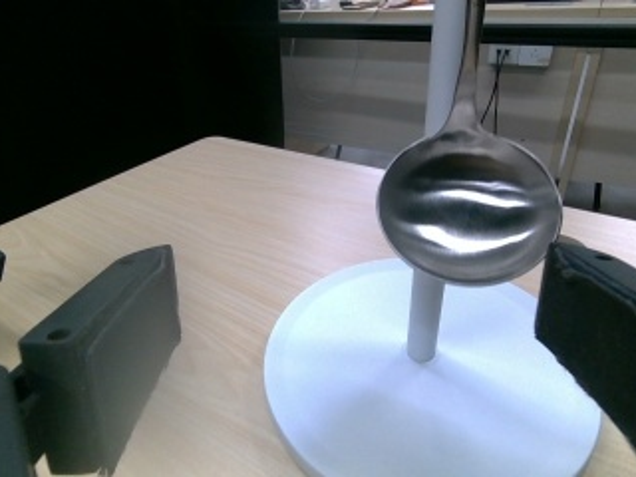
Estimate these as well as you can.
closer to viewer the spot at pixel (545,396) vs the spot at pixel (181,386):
spot at pixel (545,396)
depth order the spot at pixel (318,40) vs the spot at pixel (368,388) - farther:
spot at pixel (318,40)
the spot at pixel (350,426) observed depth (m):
0.243
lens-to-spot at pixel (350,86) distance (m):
1.639
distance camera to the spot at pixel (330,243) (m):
0.425
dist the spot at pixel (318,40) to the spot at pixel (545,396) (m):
1.617
